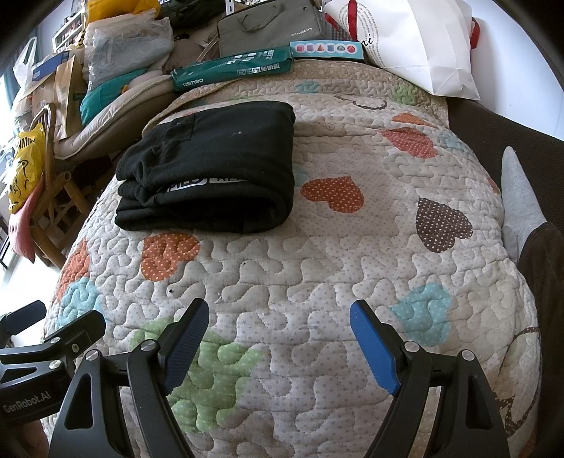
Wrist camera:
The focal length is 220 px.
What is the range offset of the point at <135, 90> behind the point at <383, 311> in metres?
Just about 0.240m.
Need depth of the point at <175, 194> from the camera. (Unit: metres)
0.154m, roughly.
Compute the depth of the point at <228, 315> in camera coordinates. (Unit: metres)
It's about 0.140m away.
